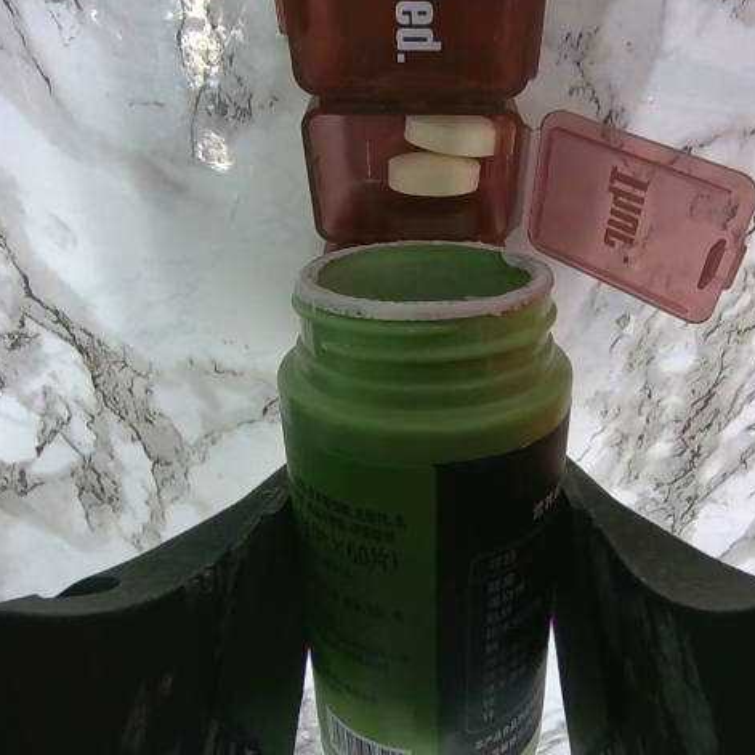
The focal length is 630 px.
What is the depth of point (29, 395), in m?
0.179
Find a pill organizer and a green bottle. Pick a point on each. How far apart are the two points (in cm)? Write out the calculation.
Pill organizer: pixel (407, 82), depth ≈ 10.2 cm
Green bottle: pixel (423, 467), depth ≈ 8.6 cm
Gap in the image plane ≈ 6.0 cm
Depth gap = 10.2 - 8.6 = 1.6 cm
Total distance = sqrt(gap in the image plane^2 + depth gap^2) = sqrt(6.0^2 + 1.6^2) = 6.2 cm
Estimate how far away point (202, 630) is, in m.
0.066
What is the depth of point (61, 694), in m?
0.048
